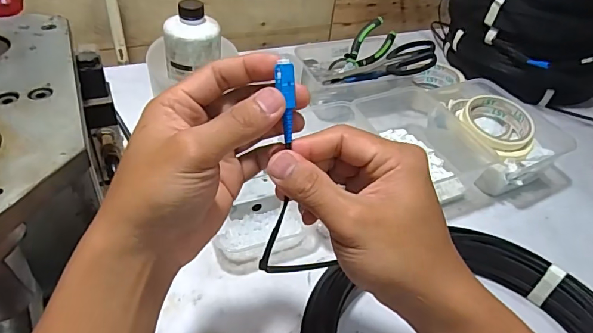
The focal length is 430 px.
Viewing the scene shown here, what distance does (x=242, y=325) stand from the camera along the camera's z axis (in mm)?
406

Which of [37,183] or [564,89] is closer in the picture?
[37,183]

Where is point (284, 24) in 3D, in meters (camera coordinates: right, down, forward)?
(-0.025, -0.307, 0.924)

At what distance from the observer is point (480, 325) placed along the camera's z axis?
0.769ft

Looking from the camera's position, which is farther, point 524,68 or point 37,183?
point 524,68

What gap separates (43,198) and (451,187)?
1.533 feet

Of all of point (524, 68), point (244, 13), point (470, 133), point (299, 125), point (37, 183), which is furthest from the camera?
point (244, 13)

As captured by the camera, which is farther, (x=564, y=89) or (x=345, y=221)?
(x=564, y=89)

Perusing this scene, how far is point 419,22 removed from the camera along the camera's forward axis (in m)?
1.07

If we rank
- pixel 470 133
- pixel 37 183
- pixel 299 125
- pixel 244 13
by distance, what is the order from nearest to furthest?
1. pixel 37 183
2. pixel 299 125
3. pixel 470 133
4. pixel 244 13

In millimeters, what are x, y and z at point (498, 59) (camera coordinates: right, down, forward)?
(329, -174, 708)

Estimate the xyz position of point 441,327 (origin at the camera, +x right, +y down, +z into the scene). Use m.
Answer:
(0.081, 0.090, 0.241)

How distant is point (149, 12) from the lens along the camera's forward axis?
30.89 inches

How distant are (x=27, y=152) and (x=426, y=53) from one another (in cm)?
53.3

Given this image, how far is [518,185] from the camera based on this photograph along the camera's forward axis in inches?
21.99

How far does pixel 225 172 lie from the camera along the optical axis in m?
0.28

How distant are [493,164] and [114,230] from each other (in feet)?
1.48

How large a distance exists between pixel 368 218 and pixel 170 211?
0.10 meters

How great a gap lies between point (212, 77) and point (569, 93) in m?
0.68

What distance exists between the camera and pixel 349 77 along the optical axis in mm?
676

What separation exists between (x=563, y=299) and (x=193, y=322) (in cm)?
35.6

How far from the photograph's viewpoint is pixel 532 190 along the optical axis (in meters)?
0.59

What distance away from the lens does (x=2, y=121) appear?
0.25m
